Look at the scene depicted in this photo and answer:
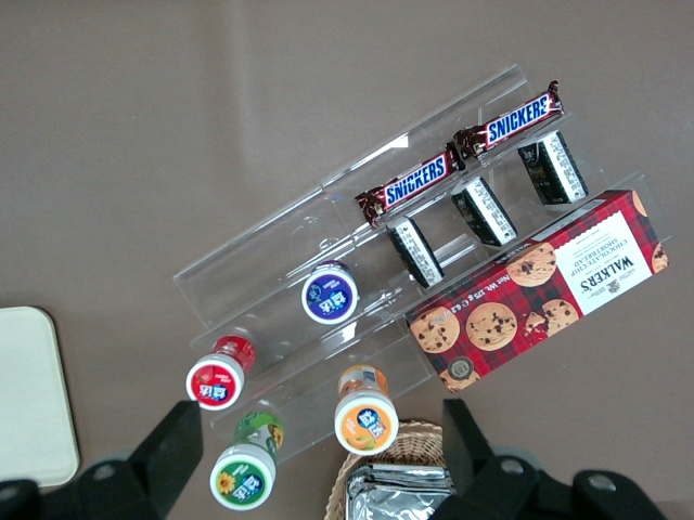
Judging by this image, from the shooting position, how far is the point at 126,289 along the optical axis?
0.578 meters

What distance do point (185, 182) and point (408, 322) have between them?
341 millimetres

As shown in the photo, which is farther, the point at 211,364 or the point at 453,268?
the point at 453,268

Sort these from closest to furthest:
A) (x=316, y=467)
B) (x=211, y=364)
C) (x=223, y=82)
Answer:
1. (x=211, y=364)
2. (x=223, y=82)
3. (x=316, y=467)

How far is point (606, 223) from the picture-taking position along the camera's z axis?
0.411 m

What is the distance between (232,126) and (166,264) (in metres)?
0.203

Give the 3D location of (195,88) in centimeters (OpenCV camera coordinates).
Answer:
(-20.1, -21.5, 55.0)

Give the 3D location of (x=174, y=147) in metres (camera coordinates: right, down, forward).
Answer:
(-0.232, -0.141, 0.557)

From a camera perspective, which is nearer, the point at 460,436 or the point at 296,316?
the point at 460,436

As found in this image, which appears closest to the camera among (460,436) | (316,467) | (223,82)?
(460,436)

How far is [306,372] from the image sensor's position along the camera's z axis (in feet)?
1.904

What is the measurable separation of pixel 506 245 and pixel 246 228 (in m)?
0.327

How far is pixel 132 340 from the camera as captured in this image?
589mm

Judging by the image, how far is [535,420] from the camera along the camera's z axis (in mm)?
617

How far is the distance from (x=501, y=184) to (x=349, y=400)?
1.151 feet

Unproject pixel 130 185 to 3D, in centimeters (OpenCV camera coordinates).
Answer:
(-28.9, -9.2, 56.1)

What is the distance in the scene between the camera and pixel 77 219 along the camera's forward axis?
56.4 cm

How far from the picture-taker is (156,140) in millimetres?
555

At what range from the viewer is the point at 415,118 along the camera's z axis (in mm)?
558

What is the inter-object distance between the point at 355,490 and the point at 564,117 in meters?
0.498

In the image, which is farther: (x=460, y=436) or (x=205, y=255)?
(x=205, y=255)

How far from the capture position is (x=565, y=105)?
0.560 meters

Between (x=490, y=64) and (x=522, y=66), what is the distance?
0.131 feet
